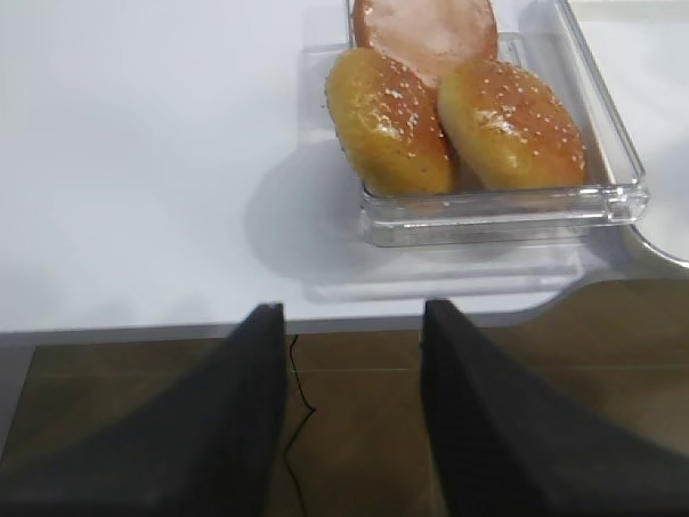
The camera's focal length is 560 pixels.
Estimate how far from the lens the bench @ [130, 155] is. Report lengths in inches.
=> 13.6 inches
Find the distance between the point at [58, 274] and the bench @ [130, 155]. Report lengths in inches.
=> 3.4 inches
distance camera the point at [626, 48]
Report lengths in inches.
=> 15.3 inches
